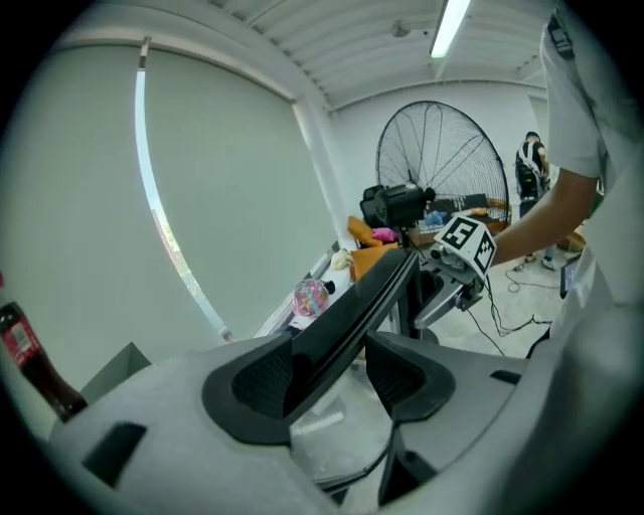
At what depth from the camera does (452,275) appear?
20.2 cm

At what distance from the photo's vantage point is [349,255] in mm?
1741

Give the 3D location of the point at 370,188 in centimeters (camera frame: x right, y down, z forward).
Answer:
(62.2, -98.9, 199.9)

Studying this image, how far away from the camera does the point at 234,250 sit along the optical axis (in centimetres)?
76.0

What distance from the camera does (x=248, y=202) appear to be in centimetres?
86.3

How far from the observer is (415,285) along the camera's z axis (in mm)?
190

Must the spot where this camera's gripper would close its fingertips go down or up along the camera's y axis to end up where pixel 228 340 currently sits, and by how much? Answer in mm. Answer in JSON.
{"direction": "down", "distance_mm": 380}

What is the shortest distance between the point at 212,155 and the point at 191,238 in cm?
50.0

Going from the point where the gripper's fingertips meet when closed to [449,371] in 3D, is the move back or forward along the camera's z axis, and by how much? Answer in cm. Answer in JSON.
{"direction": "back", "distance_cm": 7.0}

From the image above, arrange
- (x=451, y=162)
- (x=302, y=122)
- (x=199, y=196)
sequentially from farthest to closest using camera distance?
(x=451, y=162) > (x=302, y=122) > (x=199, y=196)

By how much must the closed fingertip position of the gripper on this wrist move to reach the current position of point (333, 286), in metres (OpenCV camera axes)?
(0.053, 0.195, 1.233)

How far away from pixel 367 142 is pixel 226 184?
2.401 meters

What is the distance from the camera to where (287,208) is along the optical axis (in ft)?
3.954

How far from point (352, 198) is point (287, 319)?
193.3 cm

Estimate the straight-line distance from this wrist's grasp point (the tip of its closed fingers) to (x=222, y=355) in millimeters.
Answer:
79

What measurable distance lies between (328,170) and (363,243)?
1.042m

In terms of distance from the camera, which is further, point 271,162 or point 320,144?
point 320,144

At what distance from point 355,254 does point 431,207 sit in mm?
1752

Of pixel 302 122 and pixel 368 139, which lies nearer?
pixel 302 122

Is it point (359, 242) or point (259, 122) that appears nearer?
point (259, 122)

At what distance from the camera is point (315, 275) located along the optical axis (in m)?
1.605

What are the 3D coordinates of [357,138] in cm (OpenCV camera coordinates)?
(51.8, -201.7, 214.0)

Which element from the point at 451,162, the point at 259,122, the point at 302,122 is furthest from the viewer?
the point at 451,162

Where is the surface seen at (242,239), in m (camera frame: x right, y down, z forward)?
(-0.488, -0.107, 0.809)

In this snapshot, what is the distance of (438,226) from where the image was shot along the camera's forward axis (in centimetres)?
201.3

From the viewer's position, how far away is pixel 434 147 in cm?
180.8

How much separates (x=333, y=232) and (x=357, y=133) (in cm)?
182.0
